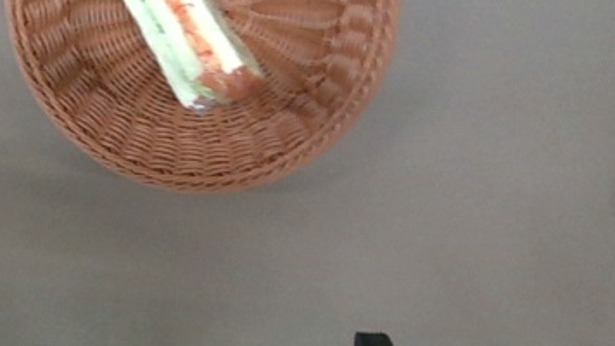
1. If a crop mistakenly cut the sandwich out of the photo, which half was kept, right or left?
right
2. Which way, right or left, should the robot turn its wrist to bring the sandwich to the middle of the picture?
left
